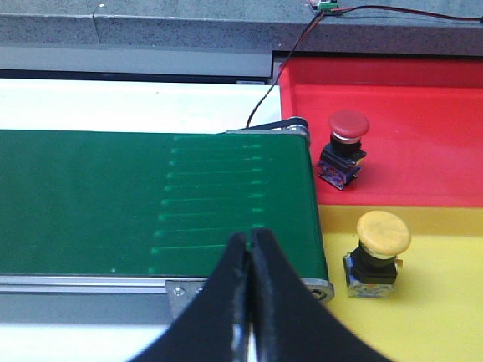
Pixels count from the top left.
Question: Sliding the yellow tray seen at (450, 311) straight sideways out of the frame, which way is the shorter trip, right or left?
Answer: right

Question: Pushing the yellow button seen at (383, 232) from its left side in the image, would it travel toward the middle or the edge of the photo?
Answer: the edge

Question: Which direction, right or left, would a camera pan that heads toward the yellow tray seen at (450, 311)?
Answer: right

